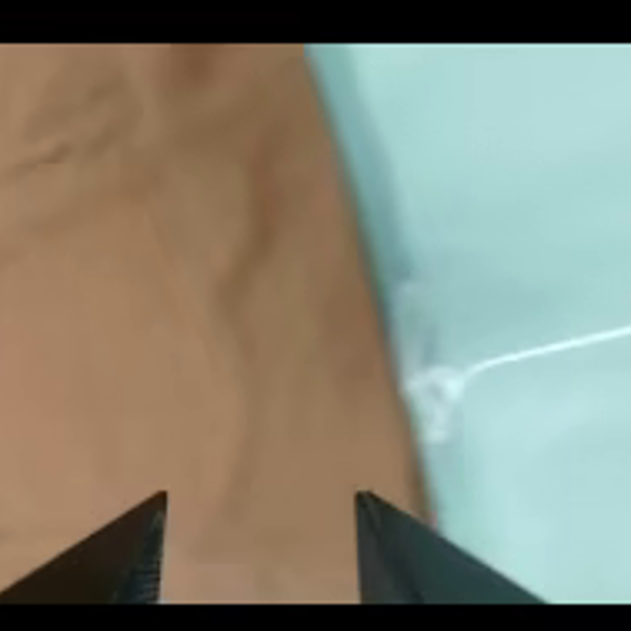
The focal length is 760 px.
Q1. Is the gap between the camera and the spot at (569, 238) smaller than 0.094 m? Reply YES or NO.
A1. NO.

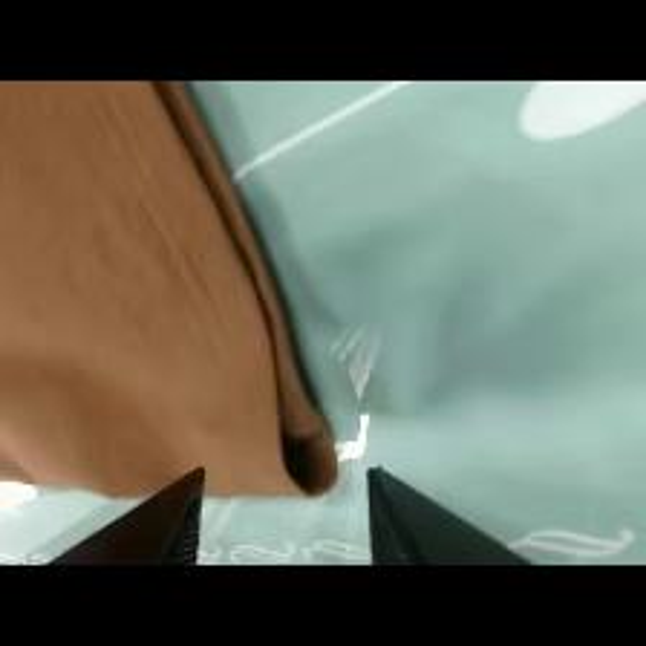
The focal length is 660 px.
Q2. Is the gap between the camera and the spot at (281, 324) smaller than 0.45 m? Reply YES or NO.
A2. YES.

